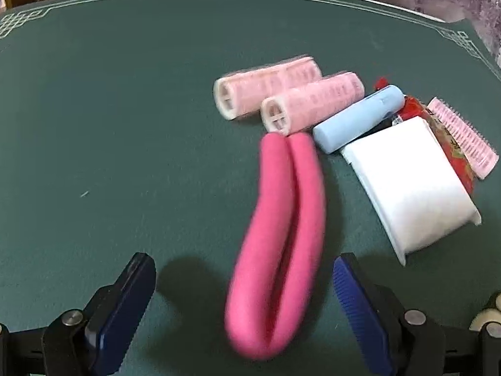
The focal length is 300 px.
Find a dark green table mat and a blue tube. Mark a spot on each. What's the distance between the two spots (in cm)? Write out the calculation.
Dark green table mat: pixel (45, 152), depth: about 15.7 cm
Blue tube: pixel (356, 120), depth: about 17.1 cm
Offset across the image: about 19.3 cm
Depth offset = 17.1 - 15.7 = 1.4 cm
Total distance = sqrt(offset across the image^2 + depth offset^2) = sqrt(19.3^2 + 1.4^2) = 19.4 cm
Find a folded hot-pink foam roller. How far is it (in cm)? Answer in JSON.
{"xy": [278, 249], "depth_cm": 12.5}
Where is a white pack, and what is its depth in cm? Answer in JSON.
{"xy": [410, 186], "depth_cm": 14.4}
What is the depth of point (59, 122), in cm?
17.2
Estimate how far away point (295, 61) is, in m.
0.19
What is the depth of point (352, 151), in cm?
17.0
